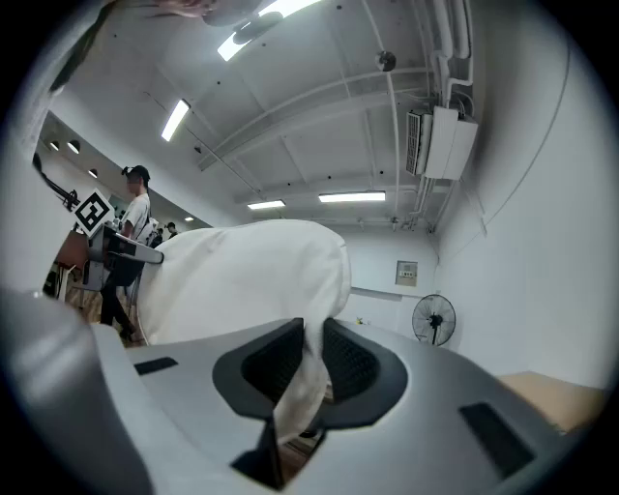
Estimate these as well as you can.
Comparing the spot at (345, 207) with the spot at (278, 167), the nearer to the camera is the spot at (278, 167).
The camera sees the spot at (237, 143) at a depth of 7.8 ft.
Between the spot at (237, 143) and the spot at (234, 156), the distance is 1.1 ft.
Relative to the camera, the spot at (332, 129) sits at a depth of 6.3 ft.
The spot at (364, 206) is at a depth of 10.7 ft.
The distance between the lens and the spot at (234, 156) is 8.7 ft.
